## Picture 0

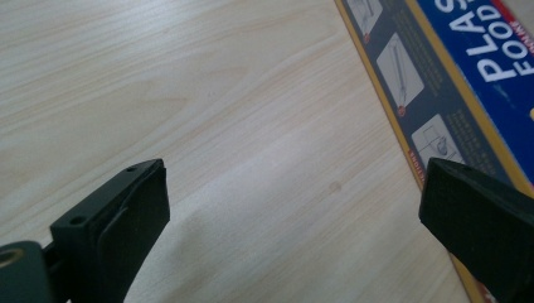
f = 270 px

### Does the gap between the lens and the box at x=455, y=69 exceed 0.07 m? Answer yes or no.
yes

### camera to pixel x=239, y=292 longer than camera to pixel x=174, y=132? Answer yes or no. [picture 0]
no

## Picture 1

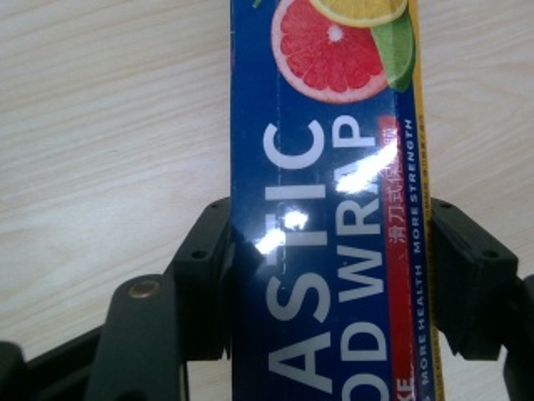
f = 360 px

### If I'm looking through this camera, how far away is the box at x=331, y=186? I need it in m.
approximately 0.07 m

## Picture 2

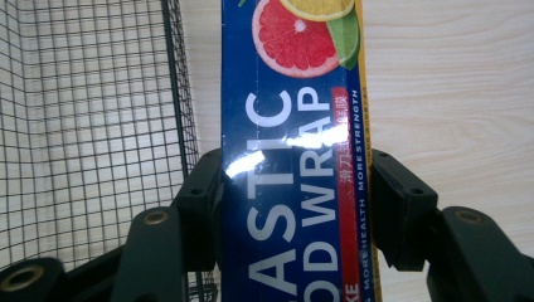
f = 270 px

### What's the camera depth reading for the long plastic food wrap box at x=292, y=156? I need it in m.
approximately 0.07 m

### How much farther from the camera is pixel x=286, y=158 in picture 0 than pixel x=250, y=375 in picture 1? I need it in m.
0.08 m

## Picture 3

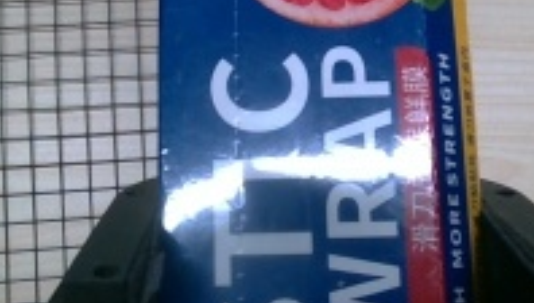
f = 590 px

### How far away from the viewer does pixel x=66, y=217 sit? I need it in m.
approximately 0.27 m

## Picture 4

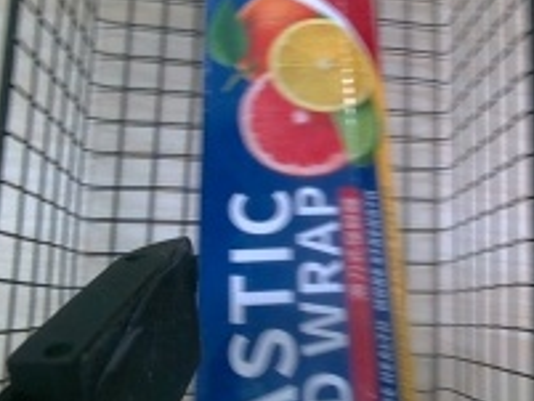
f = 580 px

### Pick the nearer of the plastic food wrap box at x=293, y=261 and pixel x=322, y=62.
the plastic food wrap box at x=293, y=261

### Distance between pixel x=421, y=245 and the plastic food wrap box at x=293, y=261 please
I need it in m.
approximately 0.11 m

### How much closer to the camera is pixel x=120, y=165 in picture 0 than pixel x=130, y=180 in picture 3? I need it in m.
0.14 m

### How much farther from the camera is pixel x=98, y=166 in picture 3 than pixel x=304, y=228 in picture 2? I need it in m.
0.20 m

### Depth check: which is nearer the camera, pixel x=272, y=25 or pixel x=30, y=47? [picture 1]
pixel x=272, y=25

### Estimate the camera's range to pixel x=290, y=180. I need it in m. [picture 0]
approximately 0.14 m

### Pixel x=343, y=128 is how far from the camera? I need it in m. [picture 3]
approximately 0.08 m

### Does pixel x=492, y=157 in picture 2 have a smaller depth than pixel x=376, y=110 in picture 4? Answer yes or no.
no

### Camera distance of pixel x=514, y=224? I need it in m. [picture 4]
approximately 0.24 m

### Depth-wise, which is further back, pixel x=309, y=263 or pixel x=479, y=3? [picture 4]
pixel x=479, y=3

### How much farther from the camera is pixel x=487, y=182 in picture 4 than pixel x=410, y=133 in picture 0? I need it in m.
0.09 m

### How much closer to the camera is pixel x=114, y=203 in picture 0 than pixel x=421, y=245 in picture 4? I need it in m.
0.17 m

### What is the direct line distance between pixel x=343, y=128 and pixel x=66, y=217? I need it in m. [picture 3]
approximately 0.22 m

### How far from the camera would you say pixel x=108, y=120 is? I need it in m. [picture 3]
approximately 0.27 m

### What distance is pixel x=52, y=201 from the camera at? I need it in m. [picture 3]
approximately 0.27 m

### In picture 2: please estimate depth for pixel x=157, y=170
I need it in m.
approximately 0.25 m

